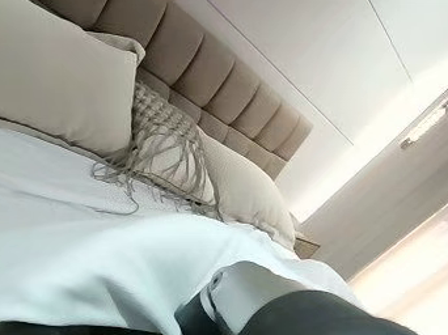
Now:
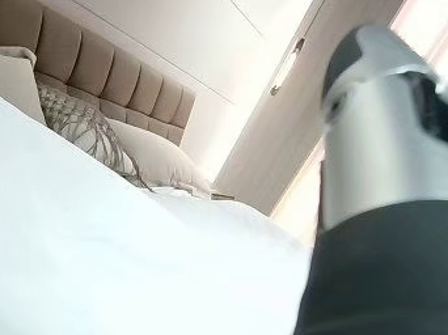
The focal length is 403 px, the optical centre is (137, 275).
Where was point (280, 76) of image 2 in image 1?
[419, 130]
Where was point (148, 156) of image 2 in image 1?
[235, 186]
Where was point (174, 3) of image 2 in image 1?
[320, 23]
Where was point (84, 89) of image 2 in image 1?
[188, 97]
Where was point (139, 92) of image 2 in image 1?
[249, 112]
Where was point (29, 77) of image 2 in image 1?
[129, 74]
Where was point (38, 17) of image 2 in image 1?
[160, 11]
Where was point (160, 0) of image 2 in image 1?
[304, 17]
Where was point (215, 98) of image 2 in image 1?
[333, 136]
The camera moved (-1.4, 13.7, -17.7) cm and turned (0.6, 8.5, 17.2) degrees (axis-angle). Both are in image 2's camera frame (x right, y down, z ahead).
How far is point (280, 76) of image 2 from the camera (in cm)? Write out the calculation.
Match in image 1: (419, 130)
Lens distortion: too large to triangulate
Depth ~ 284.3 cm
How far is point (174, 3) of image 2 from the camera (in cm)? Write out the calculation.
Match in image 1: (320, 23)
Lens distortion: too large to triangulate
Depth ~ 202.1 cm
